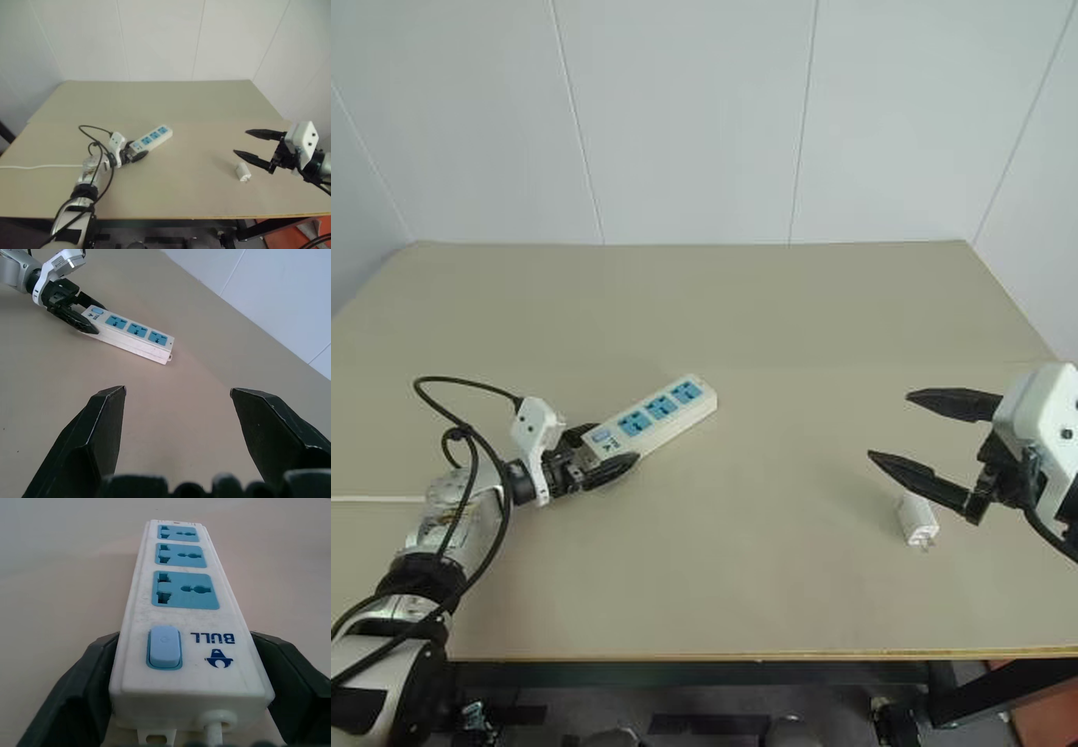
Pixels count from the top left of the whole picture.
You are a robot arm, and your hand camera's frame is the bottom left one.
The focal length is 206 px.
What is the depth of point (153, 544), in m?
0.14
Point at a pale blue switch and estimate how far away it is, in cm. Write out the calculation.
Pixel: (165, 648)
Endpoints: (147, 647), (180, 647)
Span in the image = 180 - 147 = 33 px
True span ~ 1.2 cm
Distance = focal length * true span / span in the image = 206 * 1.2 / 33 = 7.5 cm
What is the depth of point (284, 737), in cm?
6.6
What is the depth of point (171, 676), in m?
0.07
